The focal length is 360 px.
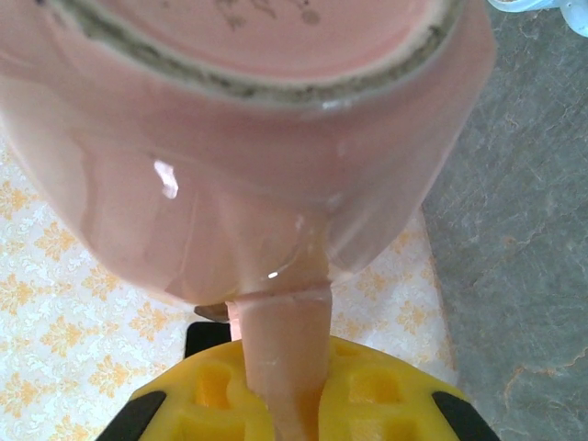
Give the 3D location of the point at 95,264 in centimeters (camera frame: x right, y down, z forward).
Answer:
(-31.3, 7.2, 55.1)

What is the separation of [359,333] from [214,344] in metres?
0.462

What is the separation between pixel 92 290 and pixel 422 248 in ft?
1.821

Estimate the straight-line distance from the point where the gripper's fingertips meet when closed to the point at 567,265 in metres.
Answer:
0.377

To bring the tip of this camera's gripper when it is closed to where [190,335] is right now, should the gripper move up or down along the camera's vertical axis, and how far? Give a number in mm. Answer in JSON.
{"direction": "down", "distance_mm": 29}

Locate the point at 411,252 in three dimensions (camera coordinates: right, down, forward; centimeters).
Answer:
(20.5, 6.3, 65.0)

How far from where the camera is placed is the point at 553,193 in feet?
1.186

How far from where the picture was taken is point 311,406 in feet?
0.203

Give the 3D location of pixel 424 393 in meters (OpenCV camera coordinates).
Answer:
(0.022, 0.031, 0.063)

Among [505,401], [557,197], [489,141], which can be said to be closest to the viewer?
[557,197]

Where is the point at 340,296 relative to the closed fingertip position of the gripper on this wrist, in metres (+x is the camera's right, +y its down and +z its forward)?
(0.072, 0.099, 0.520)

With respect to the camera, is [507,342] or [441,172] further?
[441,172]

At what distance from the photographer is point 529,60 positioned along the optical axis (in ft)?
1.203

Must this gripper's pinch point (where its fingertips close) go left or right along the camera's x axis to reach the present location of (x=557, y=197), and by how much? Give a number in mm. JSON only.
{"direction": "right", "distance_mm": 260}

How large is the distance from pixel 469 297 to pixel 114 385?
537 mm

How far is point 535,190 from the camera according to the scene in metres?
0.382

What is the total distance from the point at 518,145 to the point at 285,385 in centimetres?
42.8

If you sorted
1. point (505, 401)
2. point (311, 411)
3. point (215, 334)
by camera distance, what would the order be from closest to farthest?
point (311, 411) → point (215, 334) → point (505, 401)

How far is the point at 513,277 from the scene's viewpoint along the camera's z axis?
0.429 meters

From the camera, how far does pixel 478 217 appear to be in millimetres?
475

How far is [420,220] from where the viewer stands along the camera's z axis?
62.7 centimetres

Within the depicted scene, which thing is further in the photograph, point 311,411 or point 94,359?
point 94,359

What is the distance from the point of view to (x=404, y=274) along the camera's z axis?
25.25 inches

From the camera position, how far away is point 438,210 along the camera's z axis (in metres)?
0.563

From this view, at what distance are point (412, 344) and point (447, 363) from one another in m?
0.076

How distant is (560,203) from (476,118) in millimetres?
153

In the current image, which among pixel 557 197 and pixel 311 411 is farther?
pixel 557 197
